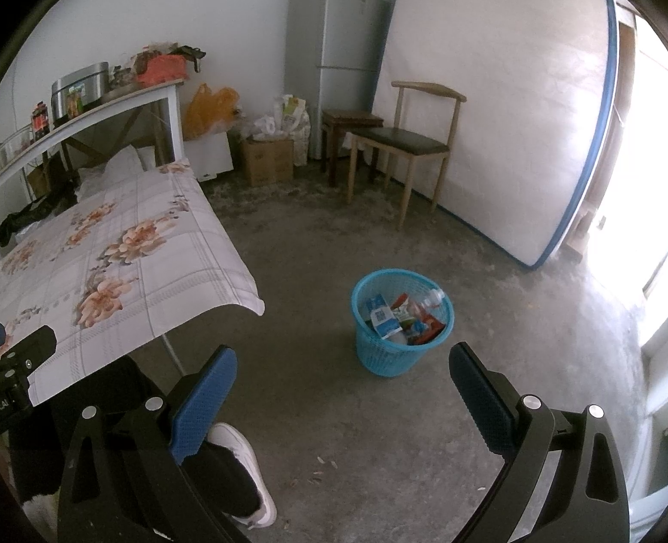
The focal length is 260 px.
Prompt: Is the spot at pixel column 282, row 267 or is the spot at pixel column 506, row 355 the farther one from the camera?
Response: spot at pixel column 282, row 267

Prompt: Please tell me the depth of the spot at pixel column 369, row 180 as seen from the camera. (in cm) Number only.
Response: 156.1

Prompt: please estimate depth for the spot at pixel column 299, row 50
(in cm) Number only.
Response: 139.9

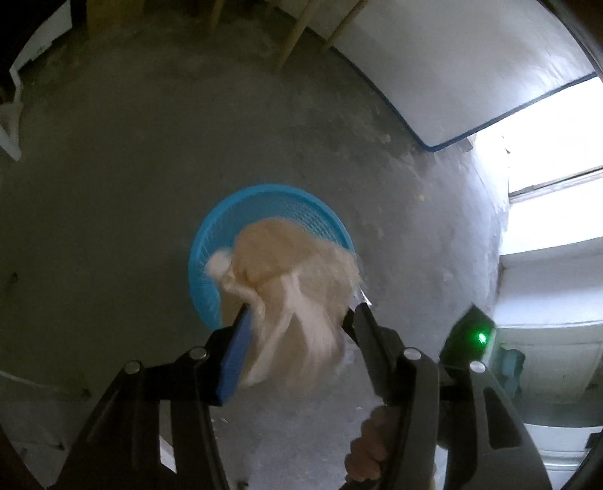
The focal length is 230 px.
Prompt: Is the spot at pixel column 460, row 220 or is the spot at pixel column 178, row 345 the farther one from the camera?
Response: spot at pixel column 460, row 220

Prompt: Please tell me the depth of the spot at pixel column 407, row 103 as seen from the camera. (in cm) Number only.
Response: 71.0

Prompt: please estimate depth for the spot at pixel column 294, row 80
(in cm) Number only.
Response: 58.9

